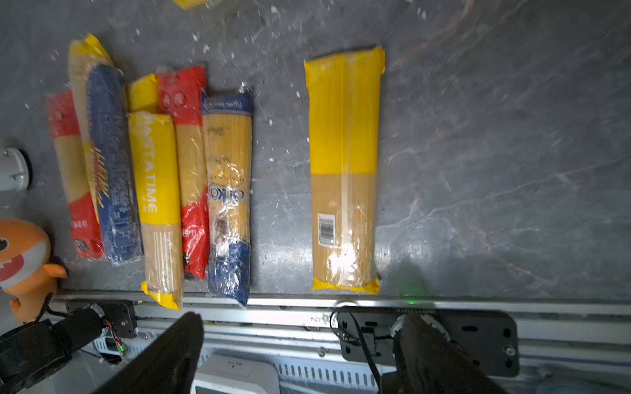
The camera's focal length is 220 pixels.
Turn the image upside down: which of the red-wrapped spaghetti pack at (180,85) or the white label at (325,219) would now appear higher?

The white label

Which side of the photo is the red-wrapped spaghetti pack at (180,85) on, right or left?

Left

From the camera's view, to catch the red-wrapped spaghetti pack at (180,85) before it topples sideways into the white label at (325,219), put the support on its right or left side?

Right

